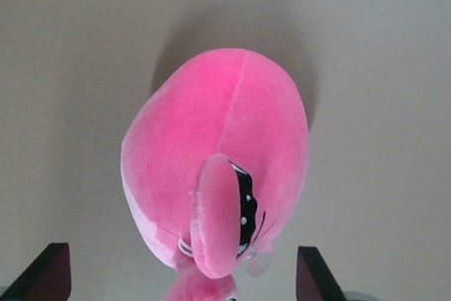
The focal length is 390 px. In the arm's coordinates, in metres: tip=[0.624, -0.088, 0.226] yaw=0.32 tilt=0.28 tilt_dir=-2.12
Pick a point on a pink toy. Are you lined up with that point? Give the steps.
Pink toy: at (215, 150)
Going straight down, the gripper lands at: (198, 238)
Gap right in the picture ≈ -0.003 m
Gap up in the picture ≈ 0.025 m
Picture right, in the arm's axes = (cos(yaw), sin(yaw)) = (cos(0.32), sin(0.32)) = (0.949, 0.315)
Picture up, in the arm's axes = (-sin(yaw), cos(yaw)) = (-0.315, 0.949)
Move = gap right * picture right + gap up * picture up = -0.003 * (0.949, 0.315) + 0.025 * (-0.315, 0.949) = (-0.011, 0.023) m
Target = tip + move = (0.624, -0.088) + (-0.011, 0.023) = (0.613, -0.065) m
Distance to move = sqrt((-0.011)^2 + 0.023^2) = 0.025 m
Lined up (within 0.02 m)? 0.025 >= 0.02, so no
